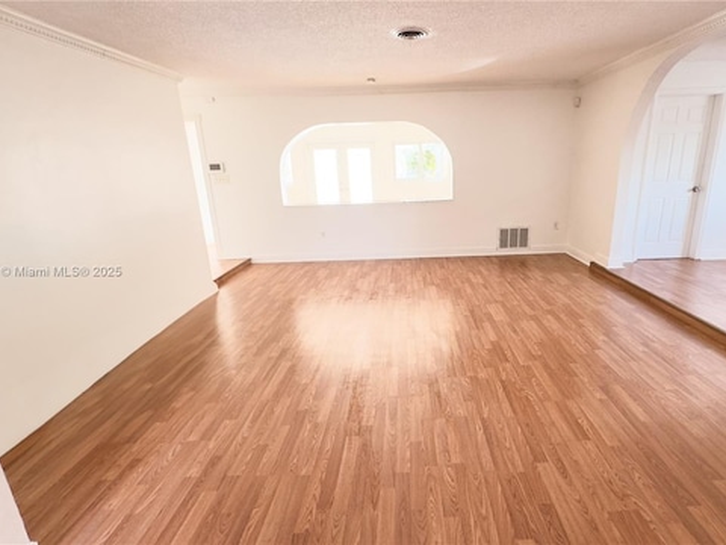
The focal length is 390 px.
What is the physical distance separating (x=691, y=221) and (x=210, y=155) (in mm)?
6875

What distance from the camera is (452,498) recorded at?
65.7 inches

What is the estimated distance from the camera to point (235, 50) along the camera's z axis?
3559 mm

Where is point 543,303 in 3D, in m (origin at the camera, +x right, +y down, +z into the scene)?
(1.91, 0.33, 3.84)

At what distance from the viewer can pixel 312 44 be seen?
3.36 meters

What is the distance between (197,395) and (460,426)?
1.75 m

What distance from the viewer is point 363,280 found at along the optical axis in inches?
203

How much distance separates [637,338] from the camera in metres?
2.93

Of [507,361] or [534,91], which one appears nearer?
[507,361]

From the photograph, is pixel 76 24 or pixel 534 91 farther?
pixel 534 91

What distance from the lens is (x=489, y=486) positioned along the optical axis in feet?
5.59

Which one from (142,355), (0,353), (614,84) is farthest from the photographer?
(614,84)

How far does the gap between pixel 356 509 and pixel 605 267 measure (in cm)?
439

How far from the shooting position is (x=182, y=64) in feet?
13.1

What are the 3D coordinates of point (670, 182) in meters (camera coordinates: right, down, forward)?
(4.09, -1.19, 4.62)

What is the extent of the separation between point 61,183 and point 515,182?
5277 millimetres

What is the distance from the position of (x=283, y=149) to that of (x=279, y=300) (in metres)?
2.54

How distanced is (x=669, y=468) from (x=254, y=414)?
2.25m

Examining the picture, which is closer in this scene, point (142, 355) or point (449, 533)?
point (449, 533)

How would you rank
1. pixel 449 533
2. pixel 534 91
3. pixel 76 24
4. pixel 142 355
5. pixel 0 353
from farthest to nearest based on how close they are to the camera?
pixel 534 91
pixel 142 355
pixel 76 24
pixel 0 353
pixel 449 533

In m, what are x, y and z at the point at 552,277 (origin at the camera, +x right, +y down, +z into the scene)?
(2.45, 0.07, 4.66)

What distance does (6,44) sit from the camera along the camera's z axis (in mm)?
2572

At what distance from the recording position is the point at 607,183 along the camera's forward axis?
455cm
